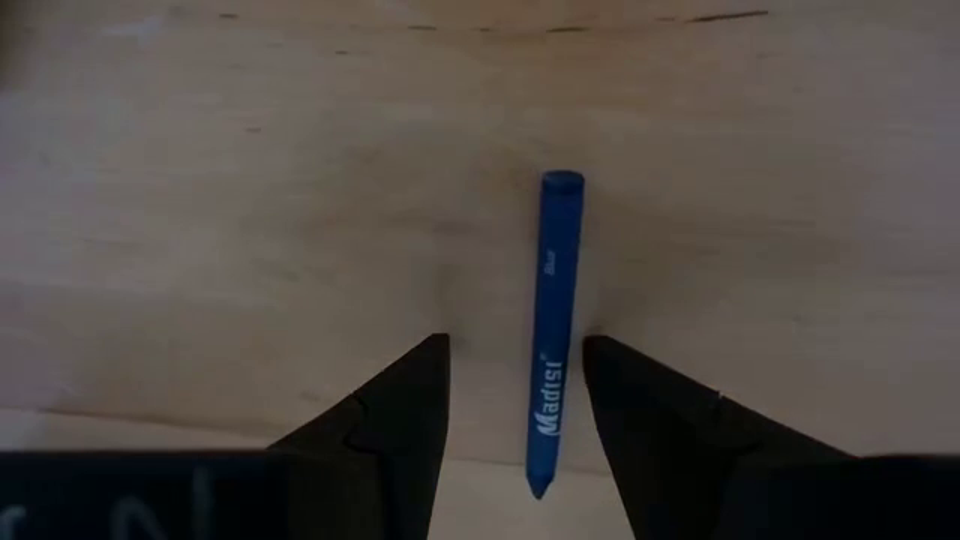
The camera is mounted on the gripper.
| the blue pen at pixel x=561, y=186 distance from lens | 0.09 m. |
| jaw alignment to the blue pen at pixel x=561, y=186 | Right by 0.00 m; up by 0.04 m. |
